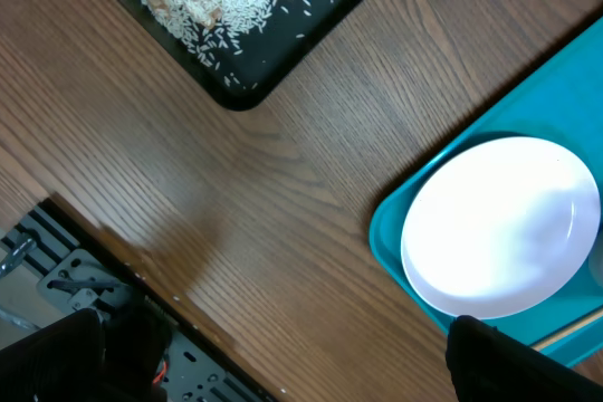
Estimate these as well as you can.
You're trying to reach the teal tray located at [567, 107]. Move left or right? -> right
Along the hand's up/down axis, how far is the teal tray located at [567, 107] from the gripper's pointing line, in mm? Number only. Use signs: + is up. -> +6
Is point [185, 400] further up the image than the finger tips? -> no
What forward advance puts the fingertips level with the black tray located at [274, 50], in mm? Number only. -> 253
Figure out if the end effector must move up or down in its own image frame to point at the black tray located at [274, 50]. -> up
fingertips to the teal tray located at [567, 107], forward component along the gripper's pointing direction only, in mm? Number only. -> 258
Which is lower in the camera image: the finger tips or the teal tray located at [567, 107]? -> the finger tips
